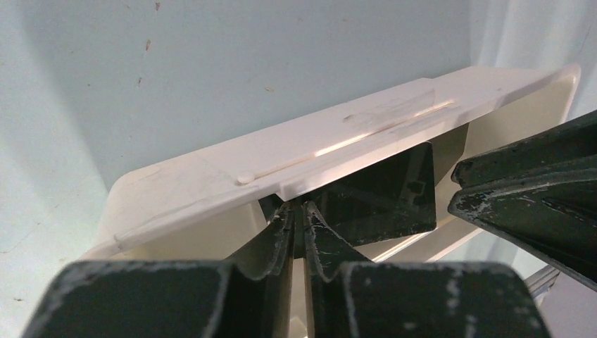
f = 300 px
At what distance from the camera does pixel (267, 258) appear? Reply in plain English.
=> Roughly 3.1 inches from the viewpoint.
Let me check the distance from pixel (267, 258) to pixel (268, 241). Reply in plain English.
=> About 0.6 inches, straight-line.
How far from pixel (457, 86) is pixel (576, 189)? Reply in plain English.
=> Straight line: 3.4 inches.
In terms of depth, which comes first from the camera: pixel (268, 241) or pixel (478, 18)? Reply in plain English.
=> Pixel (268, 241) is closer to the camera.
Estimate the camera's range to pixel (457, 86). Reply in plain English.
=> That's 7.0 inches.
Tell me how far into the scene pixel (576, 189) sits, measured from the camera. Reply in plain English.
=> 4.5 inches, roughly.
I'm wondering how far pixel (551, 111) is from pixel (385, 140). Reply in plain English.
=> It comes to 5.9 inches.
